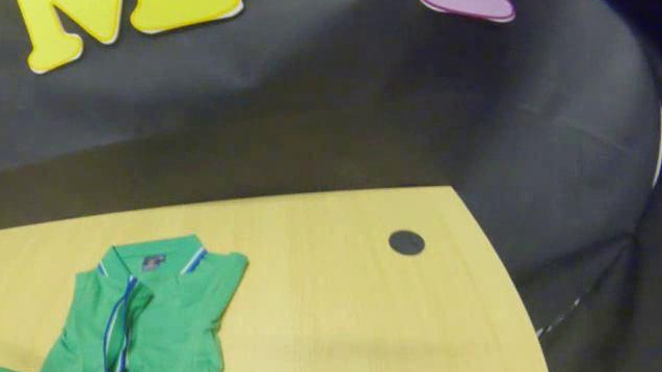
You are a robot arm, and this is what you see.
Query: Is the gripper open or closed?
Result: The gripper can't be seen in this photo, so there's no way to tell.
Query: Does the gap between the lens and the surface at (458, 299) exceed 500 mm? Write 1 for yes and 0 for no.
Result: 0
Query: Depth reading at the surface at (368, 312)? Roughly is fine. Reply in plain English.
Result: The camera is 375 mm from the surface at (368, 312).
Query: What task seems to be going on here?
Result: Possibly folding or handling clothes
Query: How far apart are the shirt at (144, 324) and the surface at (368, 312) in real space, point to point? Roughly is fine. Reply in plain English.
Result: 277 mm or so.
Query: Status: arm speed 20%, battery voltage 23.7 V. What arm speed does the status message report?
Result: The reported arm speed is 20%.
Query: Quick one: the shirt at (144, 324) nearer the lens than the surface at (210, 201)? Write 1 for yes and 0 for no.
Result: 1
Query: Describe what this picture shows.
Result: A green collared shirt with blue and white trim lies on a light wooden table with a round black disc in its top, in front of a dark backdrop with yellow and purple cut-out shapes.
